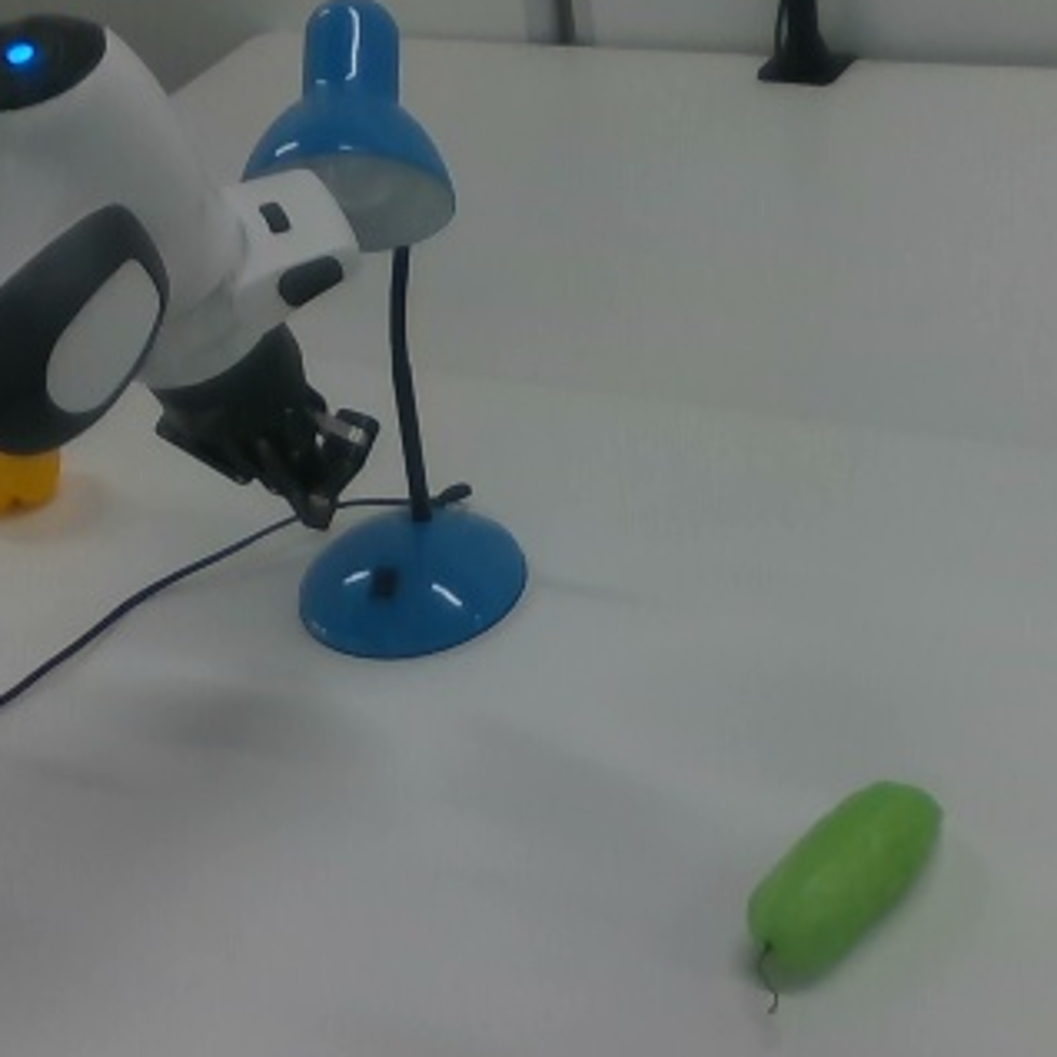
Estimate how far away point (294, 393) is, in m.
1.002
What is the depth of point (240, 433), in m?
0.994
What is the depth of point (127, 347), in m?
0.854
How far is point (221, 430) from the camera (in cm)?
99.0
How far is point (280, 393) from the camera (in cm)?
99.3
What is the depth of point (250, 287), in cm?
93.0
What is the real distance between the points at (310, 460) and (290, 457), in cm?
3.5
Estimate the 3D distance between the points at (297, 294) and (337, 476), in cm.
12.9
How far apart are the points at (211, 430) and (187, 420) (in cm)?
1.2
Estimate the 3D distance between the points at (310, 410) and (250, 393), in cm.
5.0
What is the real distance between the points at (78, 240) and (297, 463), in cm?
25.4
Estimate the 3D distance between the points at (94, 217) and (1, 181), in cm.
4.1
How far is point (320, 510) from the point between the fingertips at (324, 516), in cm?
2.2
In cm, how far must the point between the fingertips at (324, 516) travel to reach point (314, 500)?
3.2
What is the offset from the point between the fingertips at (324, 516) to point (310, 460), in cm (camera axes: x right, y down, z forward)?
-0.2, -3.1, -4.1
